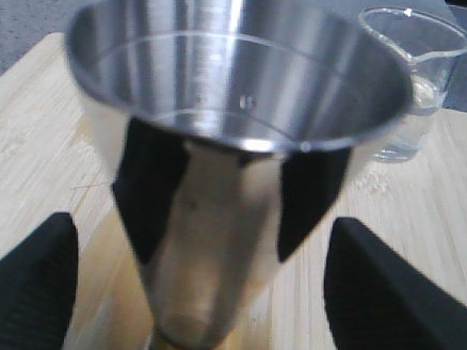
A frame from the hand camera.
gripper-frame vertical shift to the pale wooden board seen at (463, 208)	down: 5 centimeters
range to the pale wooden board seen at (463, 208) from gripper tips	16 centimeters
